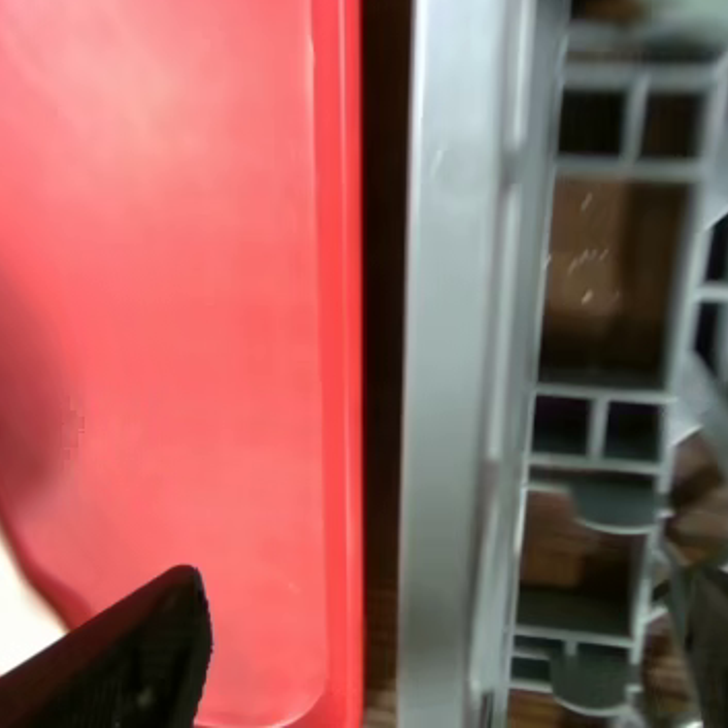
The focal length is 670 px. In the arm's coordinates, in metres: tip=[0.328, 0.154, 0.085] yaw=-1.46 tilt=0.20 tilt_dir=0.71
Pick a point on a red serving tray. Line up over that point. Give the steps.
Red serving tray: at (89, 190)
Spot straight below the gripper: (486, 399)
Gap right in the picture ≈ -0.109 m
Gap up in the picture ≈ 0.053 m
Picture right, in the arm's axes = (cos(yaw), sin(yaw)) = (cos(-1.46), sin(-1.46)) = (0.111, -0.994)
Picture up, in the arm's axes = (-sin(yaw), cos(yaw)) = (0.994, 0.111)
Move = gap right × picture right + gap up × picture up = -0.109 × (0.111, -0.994) + 0.053 × (0.994, 0.111) = (0.041, 0.114) m
New position = tip + move = (0.328, 0.154) + (0.041, 0.114) = (0.369, 0.268) m
Length of the move = √(0.041² + 0.114²) = 0.121 m
Lined up before moving (within 0.02 m)? 0.121 ≥ 0.02, so no
